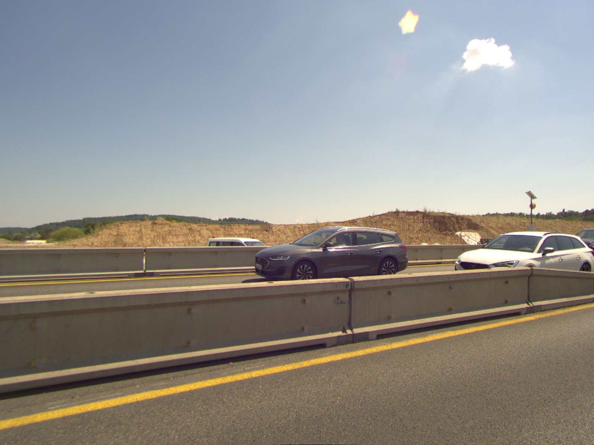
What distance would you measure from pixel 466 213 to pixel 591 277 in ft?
204

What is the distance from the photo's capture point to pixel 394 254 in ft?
34.7

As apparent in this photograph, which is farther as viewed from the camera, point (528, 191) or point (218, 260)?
point (528, 191)

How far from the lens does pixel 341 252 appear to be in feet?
31.6

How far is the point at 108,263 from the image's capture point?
1031 centimetres

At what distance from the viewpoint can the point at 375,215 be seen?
66.3 meters

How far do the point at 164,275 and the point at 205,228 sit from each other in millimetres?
47434

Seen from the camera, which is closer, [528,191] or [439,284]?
[439,284]

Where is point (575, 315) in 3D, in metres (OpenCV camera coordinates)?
(4.83, 1.55, 6.08)

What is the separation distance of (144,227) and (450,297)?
173 feet

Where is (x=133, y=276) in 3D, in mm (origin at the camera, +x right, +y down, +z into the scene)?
(-4330, 1395, 9945)

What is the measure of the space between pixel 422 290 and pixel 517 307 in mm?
2261

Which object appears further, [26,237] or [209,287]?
[26,237]

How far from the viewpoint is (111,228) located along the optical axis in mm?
50380

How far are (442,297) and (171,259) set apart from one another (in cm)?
803

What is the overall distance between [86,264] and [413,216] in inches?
2402

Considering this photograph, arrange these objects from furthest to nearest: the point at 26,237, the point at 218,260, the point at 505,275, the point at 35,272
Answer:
the point at 26,237 > the point at 218,260 > the point at 35,272 > the point at 505,275

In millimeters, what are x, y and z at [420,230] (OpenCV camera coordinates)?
(21044, 1249, 61465)

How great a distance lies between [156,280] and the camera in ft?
30.7

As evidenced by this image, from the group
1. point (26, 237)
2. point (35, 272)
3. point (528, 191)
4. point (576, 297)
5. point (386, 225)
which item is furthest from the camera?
point (386, 225)

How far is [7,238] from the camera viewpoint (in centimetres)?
4978

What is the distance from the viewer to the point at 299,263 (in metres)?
9.28

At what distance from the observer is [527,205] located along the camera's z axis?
20.7m
